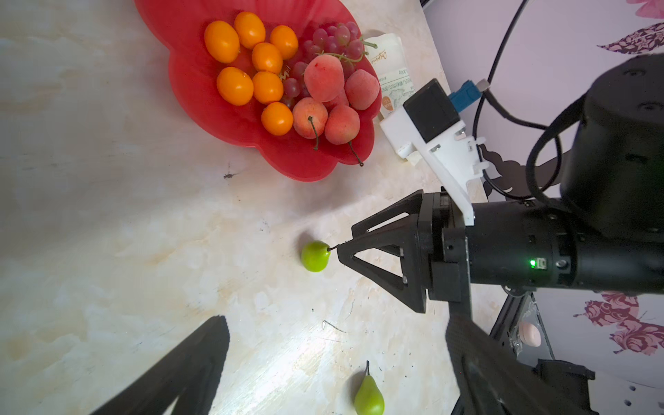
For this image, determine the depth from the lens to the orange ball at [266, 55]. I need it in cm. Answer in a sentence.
From where the picture was taken, the orange ball at [266, 55] is about 24.6 cm away.
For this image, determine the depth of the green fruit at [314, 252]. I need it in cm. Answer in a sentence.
From where the picture was taken, the green fruit at [314, 252] is about 24.1 cm away.
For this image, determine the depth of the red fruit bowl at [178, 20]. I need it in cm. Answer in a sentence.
From where the picture was taken, the red fruit bowl at [178, 20] is about 19.7 cm away.
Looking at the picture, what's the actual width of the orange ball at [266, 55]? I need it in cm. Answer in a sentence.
The real-world width of the orange ball at [266, 55] is close to 3.2 cm.
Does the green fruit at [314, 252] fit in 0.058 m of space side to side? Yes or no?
yes
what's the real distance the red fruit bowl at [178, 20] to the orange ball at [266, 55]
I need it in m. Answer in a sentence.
The real-world distance between the red fruit bowl at [178, 20] and the orange ball at [266, 55] is approximately 0.078 m.
